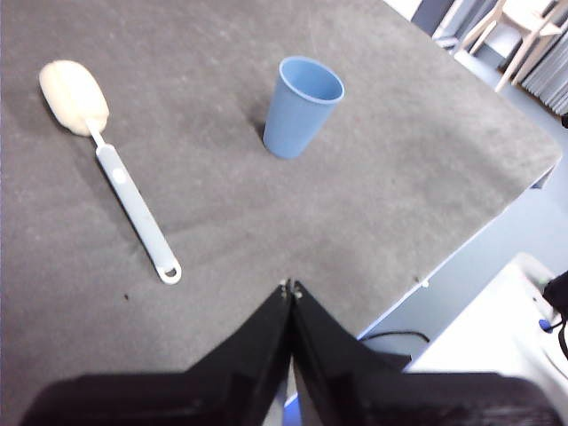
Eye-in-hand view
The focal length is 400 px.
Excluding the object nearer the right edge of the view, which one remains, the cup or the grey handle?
The grey handle.
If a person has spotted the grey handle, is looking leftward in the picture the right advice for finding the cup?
No.
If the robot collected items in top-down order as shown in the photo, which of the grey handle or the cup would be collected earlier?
The cup.
